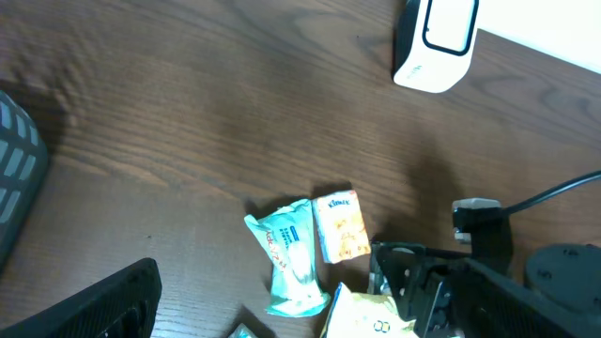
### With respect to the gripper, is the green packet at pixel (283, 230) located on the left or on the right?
Left.

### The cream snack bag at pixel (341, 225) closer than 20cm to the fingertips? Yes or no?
No.

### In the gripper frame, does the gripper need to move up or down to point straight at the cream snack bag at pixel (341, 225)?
Down.

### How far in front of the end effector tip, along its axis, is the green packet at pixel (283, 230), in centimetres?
18.5cm.

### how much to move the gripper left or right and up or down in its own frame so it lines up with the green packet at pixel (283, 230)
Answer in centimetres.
Left by 2.0cm, then down by 12.4cm.

